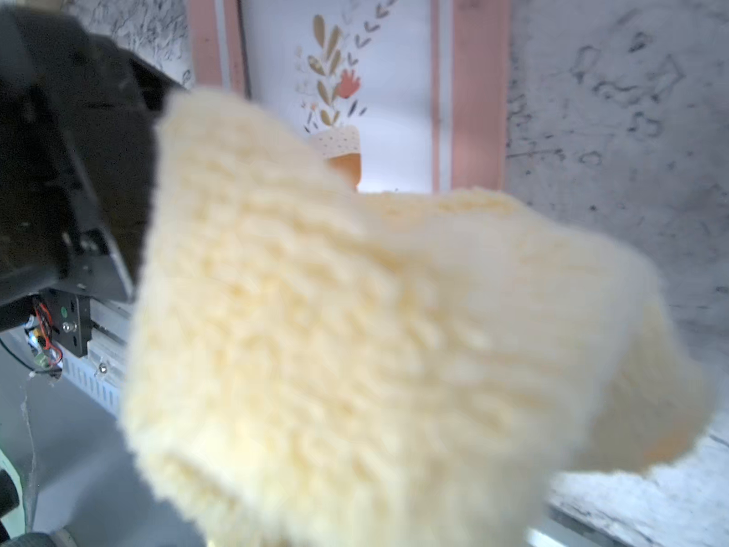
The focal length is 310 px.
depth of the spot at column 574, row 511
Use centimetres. ~15.5 centimetres
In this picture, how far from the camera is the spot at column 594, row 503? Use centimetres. ~15.2 centimetres
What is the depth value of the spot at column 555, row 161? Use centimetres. ~13.1 centimetres
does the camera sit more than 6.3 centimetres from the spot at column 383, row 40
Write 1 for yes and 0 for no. 1
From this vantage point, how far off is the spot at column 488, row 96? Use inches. ~5.2 inches
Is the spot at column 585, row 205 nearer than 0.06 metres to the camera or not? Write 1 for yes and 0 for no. 0
